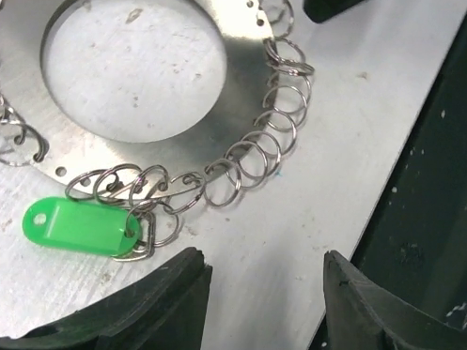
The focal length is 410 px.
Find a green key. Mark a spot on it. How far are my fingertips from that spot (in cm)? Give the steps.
Where the fingertips would meet: pixel (262, 256), depth: about 14.9 cm
Green key: pixel (70, 224), depth: about 17.4 cm
Forward = object depth - fingertip depth = 17.4 - 14.9 = 2.5 cm
Right of the fingertips: about -8.4 cm
Down from the fingertips: about -1.1 cm
Total distance = sqrt(forward^2 + right^2 + down^2) = sqrt(2.5^2 + (-8.4)^2 + (-1.1)^2) = 8.8 cm
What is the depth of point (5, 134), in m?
0.181
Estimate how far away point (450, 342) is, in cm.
6.7
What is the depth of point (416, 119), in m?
0.227
